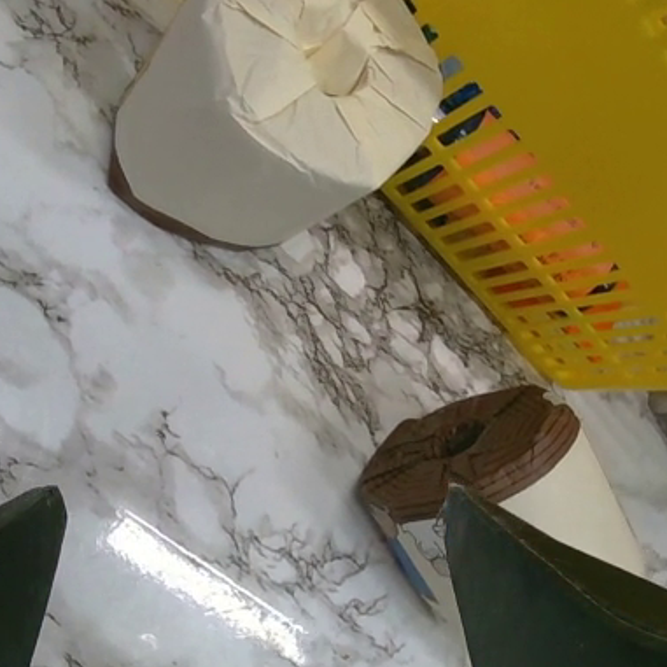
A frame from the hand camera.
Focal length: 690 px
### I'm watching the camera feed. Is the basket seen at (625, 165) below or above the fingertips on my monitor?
above

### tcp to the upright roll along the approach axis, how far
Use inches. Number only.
6.7

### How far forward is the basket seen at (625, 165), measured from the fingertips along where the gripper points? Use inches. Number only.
8.0

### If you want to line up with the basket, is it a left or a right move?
right

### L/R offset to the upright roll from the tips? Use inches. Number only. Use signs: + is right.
0.2

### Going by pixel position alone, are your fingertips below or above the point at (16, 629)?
above

